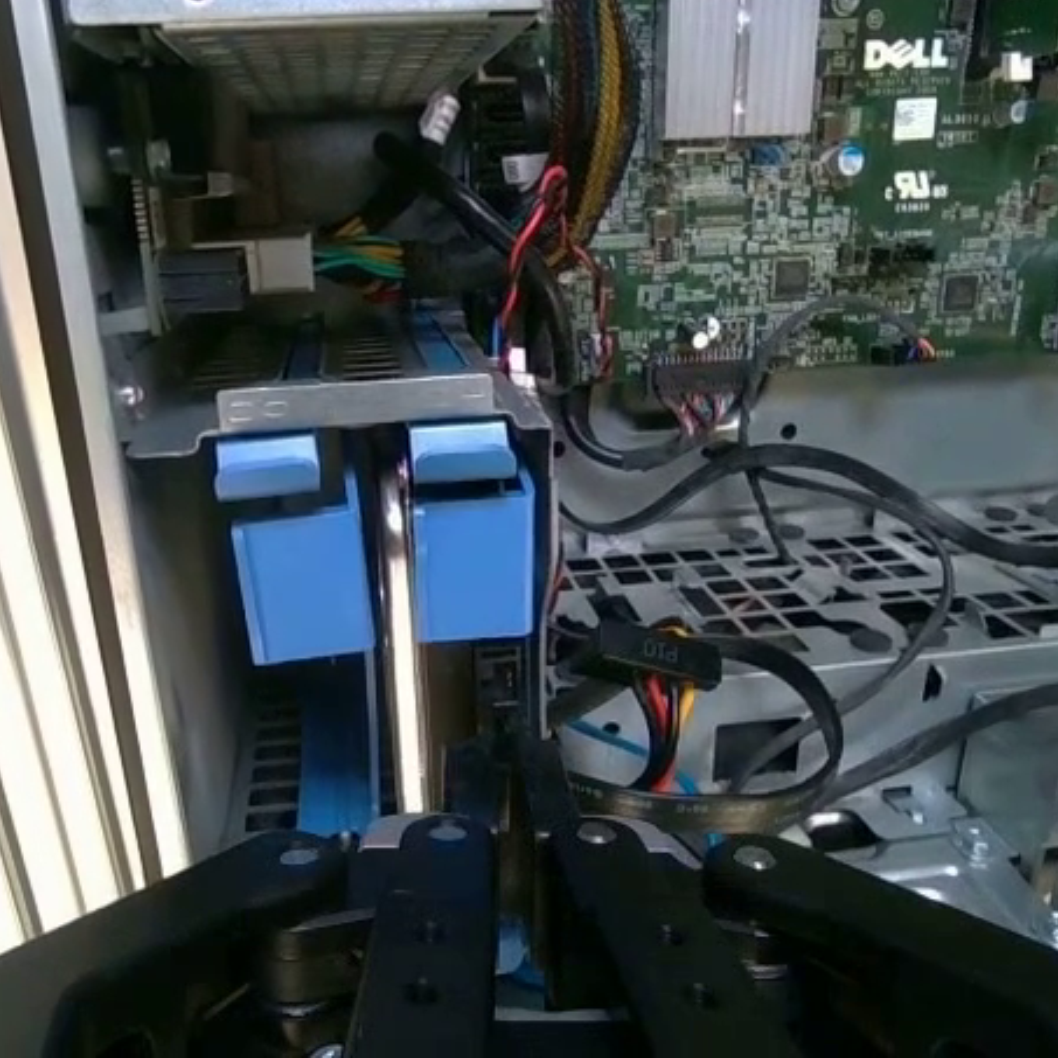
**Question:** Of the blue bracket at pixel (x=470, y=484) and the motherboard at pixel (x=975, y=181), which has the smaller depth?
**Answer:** blue bracket

